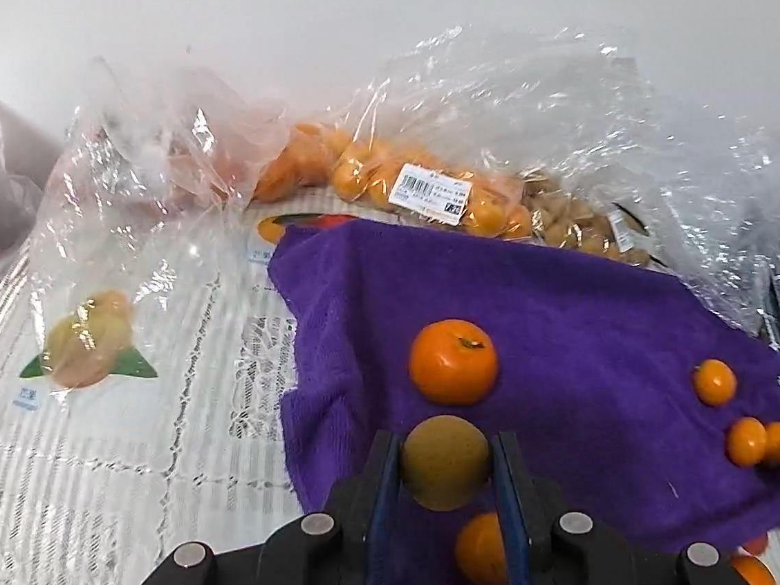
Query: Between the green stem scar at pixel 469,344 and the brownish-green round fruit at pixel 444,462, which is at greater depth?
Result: the green stem scar
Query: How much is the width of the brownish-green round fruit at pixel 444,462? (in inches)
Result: 1.0 inches
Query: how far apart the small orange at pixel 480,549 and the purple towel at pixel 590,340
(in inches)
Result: 7.1 inches
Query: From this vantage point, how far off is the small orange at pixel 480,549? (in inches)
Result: 5.4 inches
